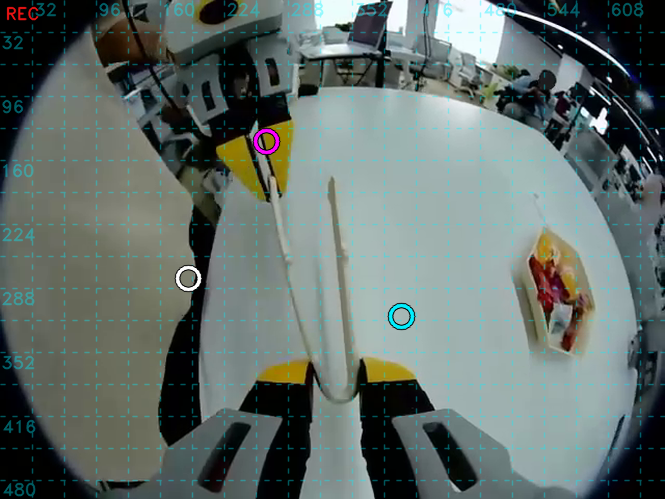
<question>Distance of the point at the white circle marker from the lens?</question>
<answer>20.4 centimeters.</answer>
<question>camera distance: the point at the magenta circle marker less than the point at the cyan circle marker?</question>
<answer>Yep.</answer>
